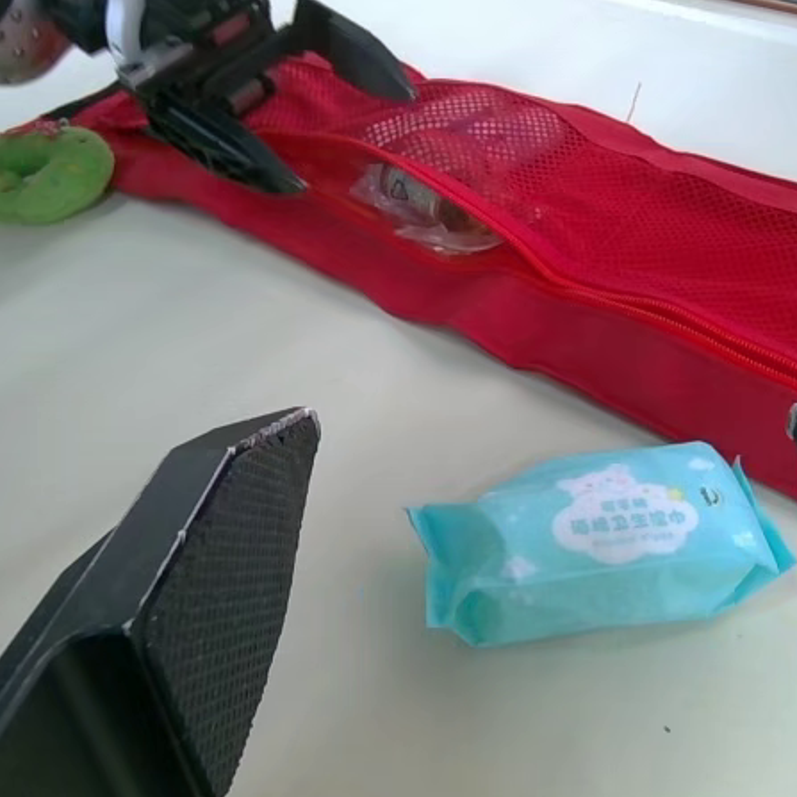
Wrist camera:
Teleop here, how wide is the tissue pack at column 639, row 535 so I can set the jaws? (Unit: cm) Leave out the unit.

5

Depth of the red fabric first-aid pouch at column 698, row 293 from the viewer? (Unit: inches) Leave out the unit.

11

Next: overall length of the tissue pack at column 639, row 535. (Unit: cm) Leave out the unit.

10

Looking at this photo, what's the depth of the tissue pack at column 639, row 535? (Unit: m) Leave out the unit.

0.19

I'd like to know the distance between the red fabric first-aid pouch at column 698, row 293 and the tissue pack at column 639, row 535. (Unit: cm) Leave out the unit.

12

